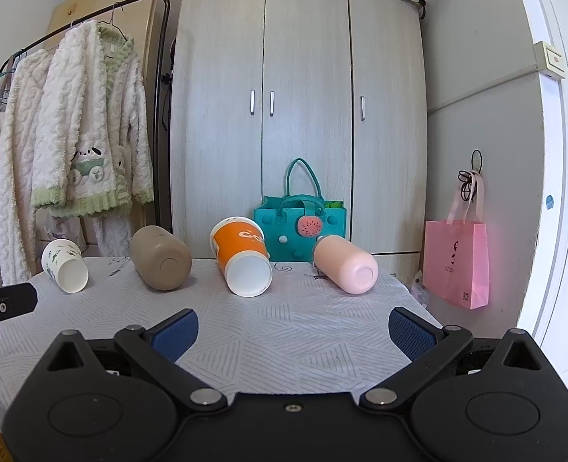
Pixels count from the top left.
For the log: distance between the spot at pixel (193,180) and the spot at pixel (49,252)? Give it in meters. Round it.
about 0.76m

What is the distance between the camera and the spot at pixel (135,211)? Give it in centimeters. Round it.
about 110cm

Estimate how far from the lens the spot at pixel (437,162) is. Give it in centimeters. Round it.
about 111cm

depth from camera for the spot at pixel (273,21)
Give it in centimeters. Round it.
about 98cm

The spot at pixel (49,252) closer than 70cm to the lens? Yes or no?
yes

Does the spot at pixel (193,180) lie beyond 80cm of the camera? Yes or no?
yes

